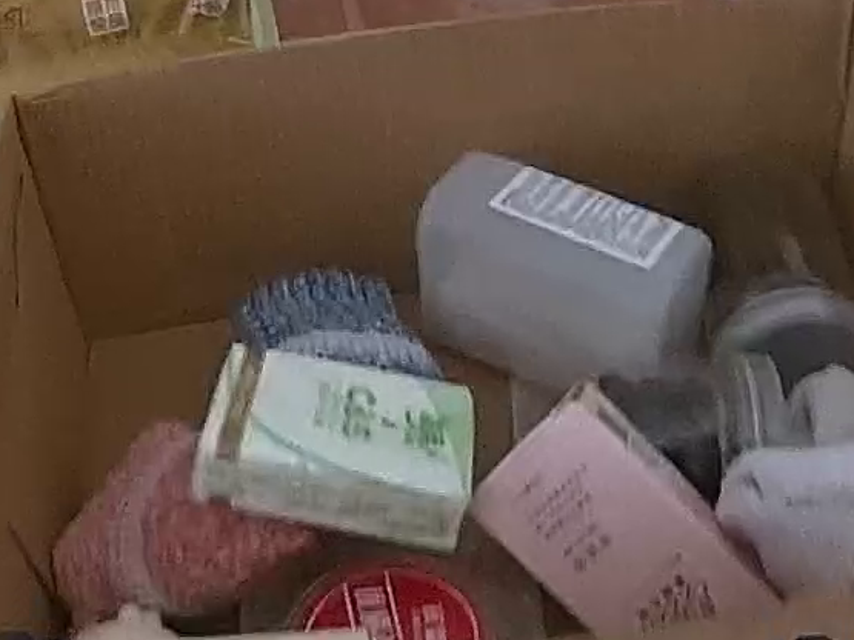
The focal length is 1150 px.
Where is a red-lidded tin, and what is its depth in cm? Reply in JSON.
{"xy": [397, 611], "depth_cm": 27.3}
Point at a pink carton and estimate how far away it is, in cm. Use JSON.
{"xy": [620, 519], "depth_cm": 26.6}
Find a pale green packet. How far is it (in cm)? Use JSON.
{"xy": [343, 442], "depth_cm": 26.8}
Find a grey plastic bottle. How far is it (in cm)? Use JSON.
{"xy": [567, 273], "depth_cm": 33.6}
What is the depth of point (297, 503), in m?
0.266
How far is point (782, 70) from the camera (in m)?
0.370
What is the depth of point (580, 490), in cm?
26.7
